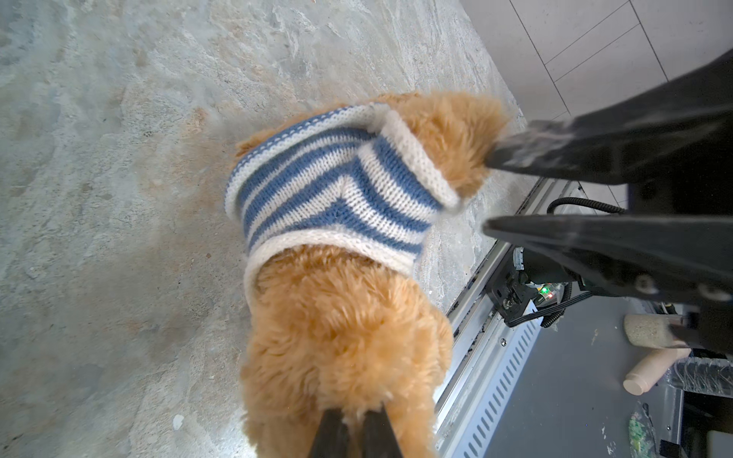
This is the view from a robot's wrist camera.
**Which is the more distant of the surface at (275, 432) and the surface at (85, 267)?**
the surface at (85, 267)

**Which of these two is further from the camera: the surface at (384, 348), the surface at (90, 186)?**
the surface at (90, 186)

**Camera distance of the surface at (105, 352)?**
17.9 cm

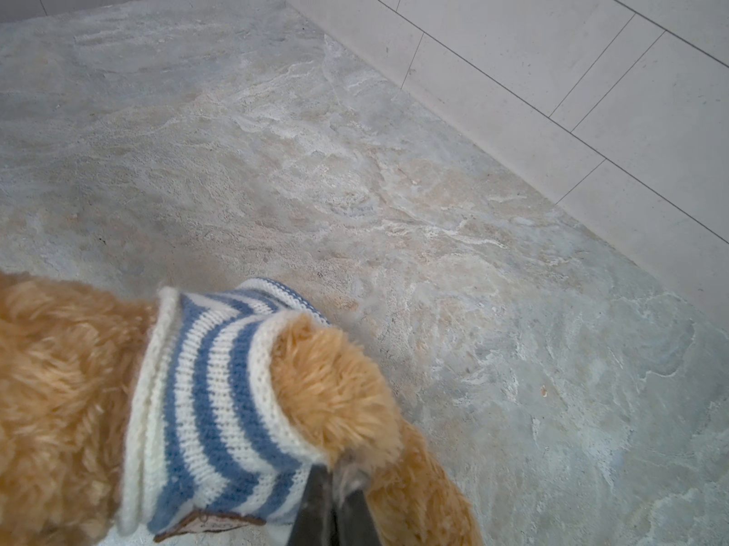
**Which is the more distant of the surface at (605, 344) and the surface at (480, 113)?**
the surface at (480, 113)

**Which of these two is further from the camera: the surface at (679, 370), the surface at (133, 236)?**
the surface at (679, 370)

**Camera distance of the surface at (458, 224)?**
43.8 cm

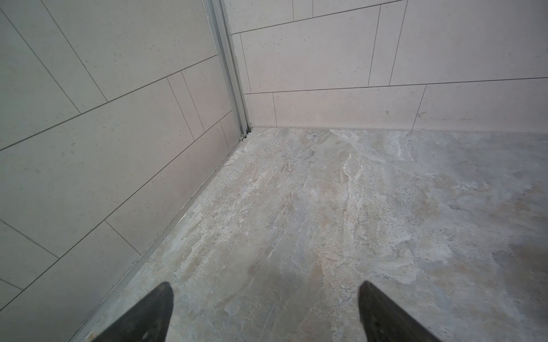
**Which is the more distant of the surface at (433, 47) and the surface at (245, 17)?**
the surface at (245, 17)

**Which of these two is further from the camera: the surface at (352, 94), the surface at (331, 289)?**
the surface at (352, 94)

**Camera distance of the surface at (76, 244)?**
25.1 cm

